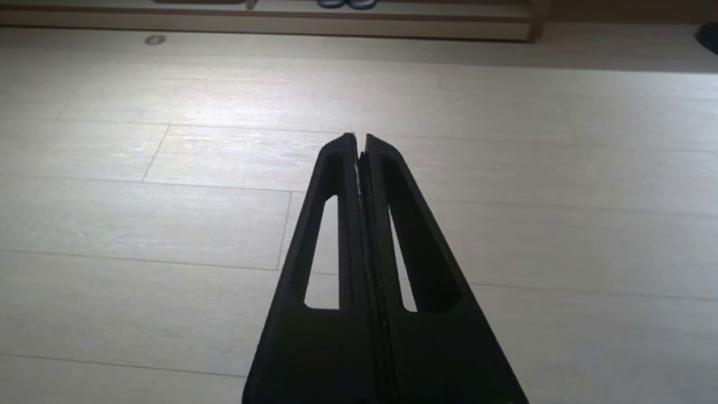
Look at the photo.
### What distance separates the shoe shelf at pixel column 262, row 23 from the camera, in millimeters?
1485 millimeters

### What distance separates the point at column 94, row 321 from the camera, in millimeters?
842 millimeters

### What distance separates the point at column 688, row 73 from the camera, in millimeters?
1423 millimeters

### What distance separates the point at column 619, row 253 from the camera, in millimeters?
990 millimeters

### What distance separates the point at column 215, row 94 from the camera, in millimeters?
1293 millimeters

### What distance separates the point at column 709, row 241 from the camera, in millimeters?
1024 millimeters

